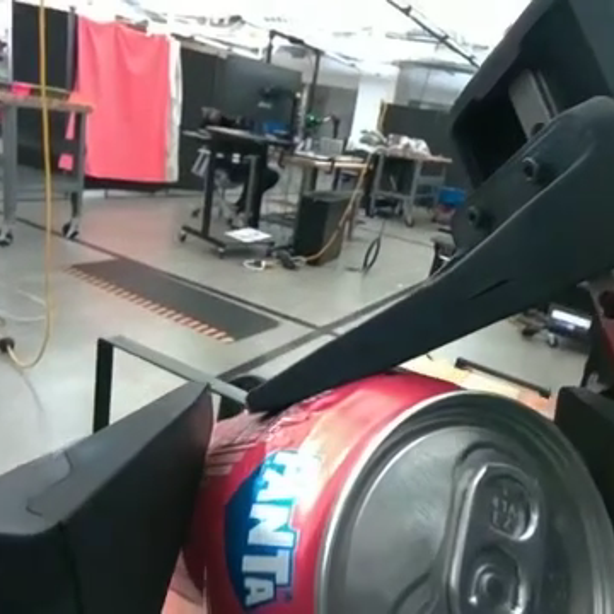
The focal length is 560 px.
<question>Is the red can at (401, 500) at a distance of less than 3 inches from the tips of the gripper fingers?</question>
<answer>Yes</answer>
